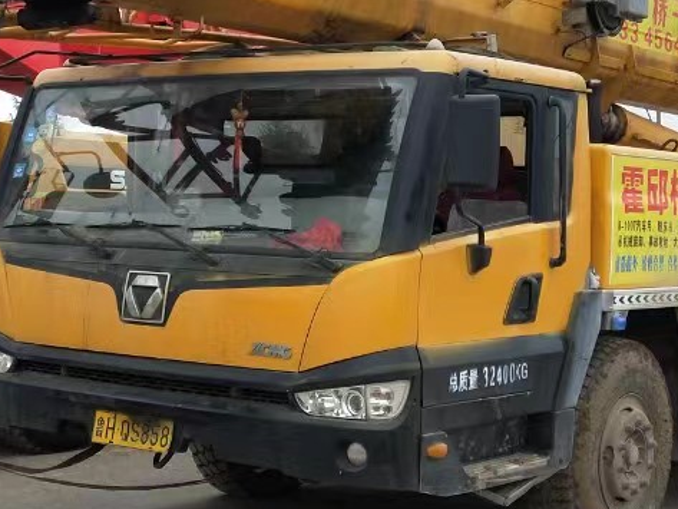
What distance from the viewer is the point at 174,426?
534 cm

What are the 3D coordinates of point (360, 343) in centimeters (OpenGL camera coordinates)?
(7, -32, -512)

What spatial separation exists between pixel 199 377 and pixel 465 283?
42.6 inches

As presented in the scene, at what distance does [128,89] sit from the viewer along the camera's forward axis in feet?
19.7

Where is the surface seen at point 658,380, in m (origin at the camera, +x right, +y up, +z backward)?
(1.46, -0.58, -6.75)

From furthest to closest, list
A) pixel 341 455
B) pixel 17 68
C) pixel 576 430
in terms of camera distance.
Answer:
pixel 17 68
pixel 576 430
pixel 341 455

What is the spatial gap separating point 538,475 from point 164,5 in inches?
98.6

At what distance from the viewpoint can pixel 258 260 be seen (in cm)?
533

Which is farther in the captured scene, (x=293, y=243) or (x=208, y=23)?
(x=208, y=23)

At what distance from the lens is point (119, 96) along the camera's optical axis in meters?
5.99

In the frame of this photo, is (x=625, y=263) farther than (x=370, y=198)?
Yes

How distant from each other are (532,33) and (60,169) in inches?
121

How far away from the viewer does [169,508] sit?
23.9ft

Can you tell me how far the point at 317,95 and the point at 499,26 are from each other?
229cm

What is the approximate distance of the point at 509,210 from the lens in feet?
19.2

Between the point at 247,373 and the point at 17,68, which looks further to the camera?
the point at 17,68

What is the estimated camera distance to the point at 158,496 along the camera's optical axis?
7577 millimetres

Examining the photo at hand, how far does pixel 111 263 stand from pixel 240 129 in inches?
29.8

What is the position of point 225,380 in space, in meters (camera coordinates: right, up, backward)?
(-0.43, -0.47, -5.26)

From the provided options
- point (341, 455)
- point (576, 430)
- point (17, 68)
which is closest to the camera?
point (341, 455)

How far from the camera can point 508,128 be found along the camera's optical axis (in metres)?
5.88

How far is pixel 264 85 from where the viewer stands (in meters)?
5.71

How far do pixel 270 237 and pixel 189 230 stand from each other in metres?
0.36
